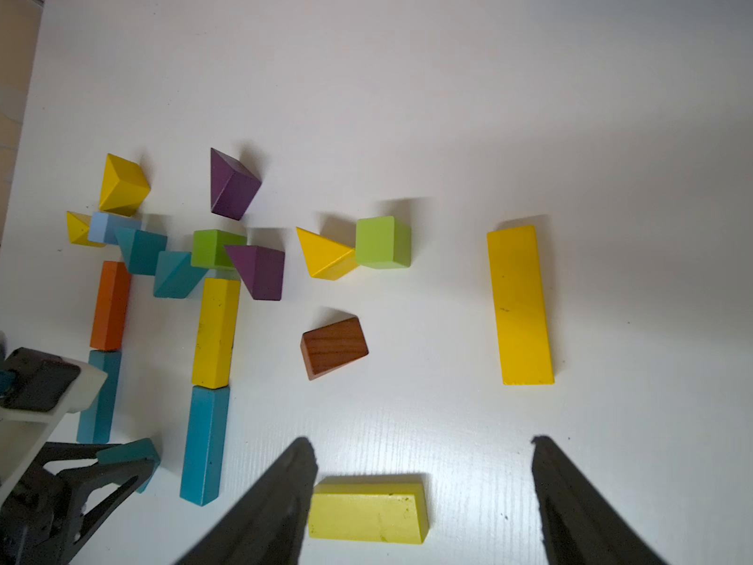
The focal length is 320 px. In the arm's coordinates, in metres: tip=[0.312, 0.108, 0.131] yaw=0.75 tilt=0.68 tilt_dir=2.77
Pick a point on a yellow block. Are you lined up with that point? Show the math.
Yellow block: pixel (369, 512)
Going straight down, the gripper lands at: (480, 384)
Error right in the image ≈ -0.076 m
Error up in the image ≈ -0.081 m
Image right, in the arm's axes = (cos(yaw), sin(yaw)) = (cos(0.75), sin(0.75)) = (0.732, 0.682)
Image up, in the arm's axes = (-sin(yaw), cos(yaw)) = (-0.682, 0.732)
Move = error right × image right + error up × image up = -0.076 × (0.732, 0.682) + (-0.081) × (-0.682, 0.732) = (0.000, -0.111) m
Goal = tip + move = (0.312, 0.108) + (0.000, -0.111) = (0.312, -0.003) m
Distance to move = √(0.000² + (-0.111)²) = 0.111 m
Lined up (within 0.02 m)? 0.111 ≥ 0.02, so no
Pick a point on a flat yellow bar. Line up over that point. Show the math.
Flat yellow bar: pixel (520, 302)
Going straight down, the gripper lands at: (480, 384)
Error right in the image ≈ 0.027 m
Error up in the image ≈ 0.050 m
Image right, in the arm's axes = (cos(yaw), sin(yaw)) = (cos(0.75), sin(0.75)) = (0.732, 0.682)
Image up, in the arm's axes = (-sin(yaw), cos(yaw)) = (-0.682, 0.732)
Move = error right × image right + error up × image up = 0.027 × (0.732, 0.682) + 0.050 × (-0.682, 0.732) = (-0.014, 0.055) m
Goal = tip + move = (0.312, 0.108) + (-0.014, 0.055) = (0.298, 0.163) m
Distance to move = √((-0.014)² + 0.055²) = 0.057 m
Already lined up (within 0.02 m)? 0.057 ≥ 0.02, so no
